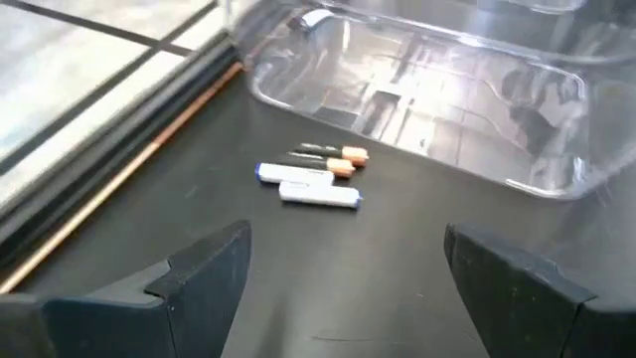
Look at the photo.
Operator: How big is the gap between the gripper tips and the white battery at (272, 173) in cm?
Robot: 8.8 centimeters.
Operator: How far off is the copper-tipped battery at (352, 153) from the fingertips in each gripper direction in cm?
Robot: 0.9 centimeters right; 0.5 centimeters up; 9.4 centimeters forward.
